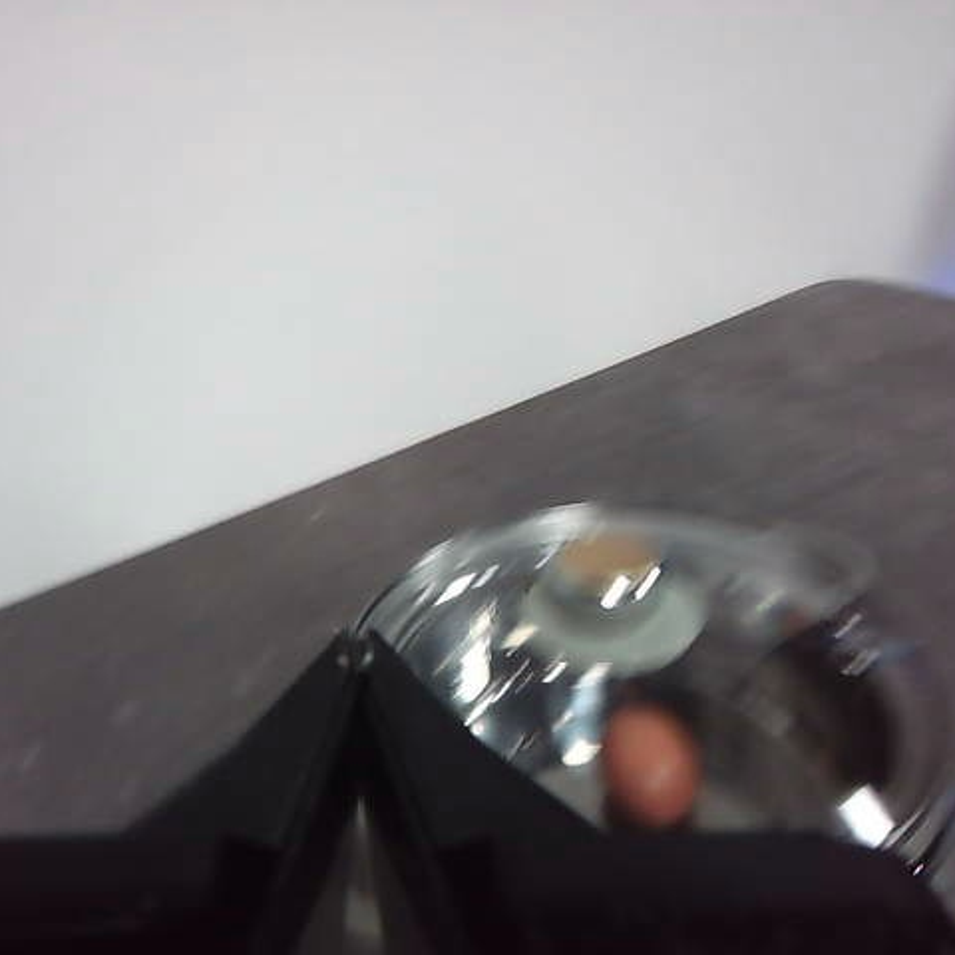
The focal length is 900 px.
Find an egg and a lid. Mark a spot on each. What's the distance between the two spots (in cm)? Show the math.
Egg: at (649, 761), depth: about 39.2 cm
Lid: at (556, 617), depth: about 35.8 cm
Gap across the image: about 8.2 cm
Depth gap = 39.2 - 35.8 = 3.4 cm
Straight-line distance = sqrt(gap across the image^2 + depth gap^2) = sqrt(8.2^2 + 3.4^2) = 8.9 cm
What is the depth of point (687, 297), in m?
0.971
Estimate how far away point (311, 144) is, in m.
0.703
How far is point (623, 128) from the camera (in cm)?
83.3
